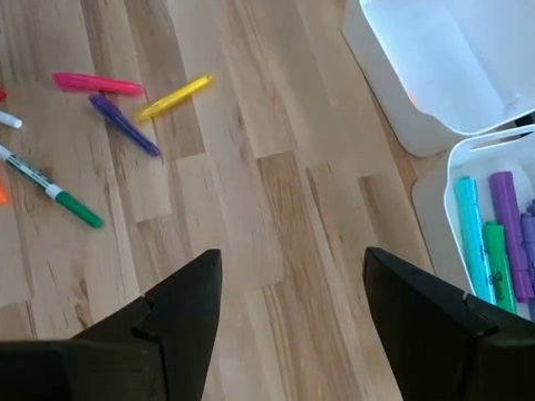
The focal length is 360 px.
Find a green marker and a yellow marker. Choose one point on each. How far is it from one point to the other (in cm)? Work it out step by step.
Green marker: pixel (54, 191), depth ≈ 32.6 cm
Yellow marker: pixel (158, 106), depth ≈ 34.9 cm
Offset across the image ≈ 12.1 cm
Depth offset = 34.9 − 32.6 = 2.3 cm
Distance = √(offset across the image² + depth offset²) = √(12.1² + 2.3²) = 12.3 cm
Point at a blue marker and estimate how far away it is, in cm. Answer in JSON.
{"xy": [465, 185], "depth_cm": 33.7}
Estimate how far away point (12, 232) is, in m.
0.323
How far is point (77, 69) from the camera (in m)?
0.360
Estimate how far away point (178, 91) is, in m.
0.353
